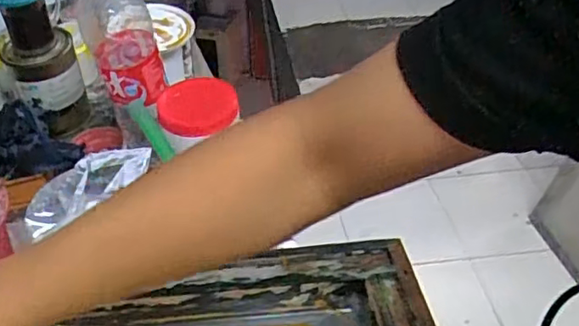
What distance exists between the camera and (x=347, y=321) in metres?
0.50

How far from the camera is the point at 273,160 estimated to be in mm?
337

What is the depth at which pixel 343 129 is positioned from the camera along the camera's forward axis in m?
0.34

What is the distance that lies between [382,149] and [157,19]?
626 mm

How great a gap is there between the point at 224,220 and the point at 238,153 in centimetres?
4.0

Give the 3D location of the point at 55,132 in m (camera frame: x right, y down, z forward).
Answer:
(-0.368, -0.047, 0.883)

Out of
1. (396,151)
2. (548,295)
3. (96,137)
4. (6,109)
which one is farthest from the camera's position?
(548,295)

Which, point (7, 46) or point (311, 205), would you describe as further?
point (7, 46)

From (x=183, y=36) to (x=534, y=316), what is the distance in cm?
121.7

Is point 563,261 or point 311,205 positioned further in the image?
point 563,261

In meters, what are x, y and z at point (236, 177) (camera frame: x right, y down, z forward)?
(-0.031, 0.008, 0.336)

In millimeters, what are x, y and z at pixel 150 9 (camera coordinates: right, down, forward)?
(-211, -234, 859)

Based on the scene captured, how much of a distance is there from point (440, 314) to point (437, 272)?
0.11 meters

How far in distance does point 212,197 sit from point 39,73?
579mm

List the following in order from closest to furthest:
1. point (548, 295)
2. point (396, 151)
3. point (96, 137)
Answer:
point (396, 151), point (96, 137), point (548, 295)

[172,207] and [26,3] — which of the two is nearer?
[172,207]

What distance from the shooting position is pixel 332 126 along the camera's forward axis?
33.9 cm

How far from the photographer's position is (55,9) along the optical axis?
87.6 centimetres

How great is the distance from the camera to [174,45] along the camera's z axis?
2.686ft

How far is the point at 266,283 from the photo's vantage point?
0.48 meters

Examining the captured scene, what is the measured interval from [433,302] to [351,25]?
1422 mm

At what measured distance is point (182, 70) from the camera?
1.03 meters

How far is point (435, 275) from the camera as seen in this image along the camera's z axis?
1647 millimetres
